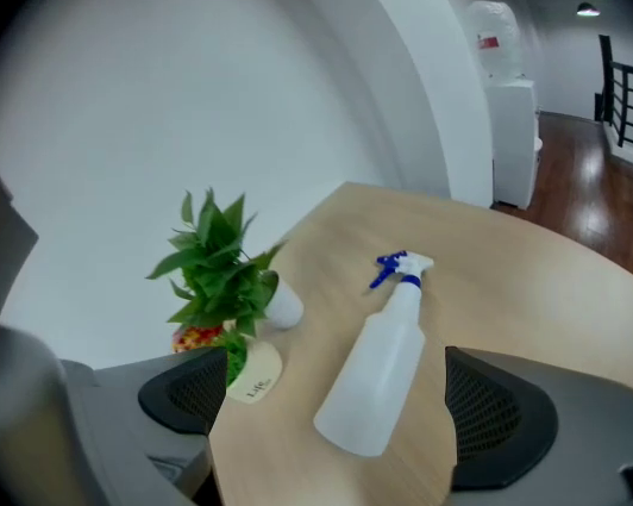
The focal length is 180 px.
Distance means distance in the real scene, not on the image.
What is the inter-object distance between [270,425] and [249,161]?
0.881m

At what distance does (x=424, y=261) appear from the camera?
0.354 meters

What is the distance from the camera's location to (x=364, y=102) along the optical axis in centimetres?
72.3

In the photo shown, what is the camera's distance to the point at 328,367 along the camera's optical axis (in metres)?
0.328

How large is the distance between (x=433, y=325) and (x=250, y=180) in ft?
2.677

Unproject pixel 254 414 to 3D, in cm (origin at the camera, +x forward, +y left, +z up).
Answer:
(32.7, 15.9, -38.2)

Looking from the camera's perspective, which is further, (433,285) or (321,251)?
(321,251)

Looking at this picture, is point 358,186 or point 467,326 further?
point 358,186

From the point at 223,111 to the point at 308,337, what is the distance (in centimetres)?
85.7

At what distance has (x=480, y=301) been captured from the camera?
25.3 centimetres

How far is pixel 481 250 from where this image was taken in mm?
313

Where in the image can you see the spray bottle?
[381,350]

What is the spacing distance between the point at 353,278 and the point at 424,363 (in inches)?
10.22

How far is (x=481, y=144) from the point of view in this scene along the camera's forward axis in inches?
28.34

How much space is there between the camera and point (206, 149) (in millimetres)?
620

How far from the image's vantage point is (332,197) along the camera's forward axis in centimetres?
83.8

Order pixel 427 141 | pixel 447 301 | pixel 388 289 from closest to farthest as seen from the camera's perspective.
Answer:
pixel 447 301 < pixel 388 289 < pixel 427 141

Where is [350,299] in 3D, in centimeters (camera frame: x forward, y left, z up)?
(41.6, -8.1, -11.2)
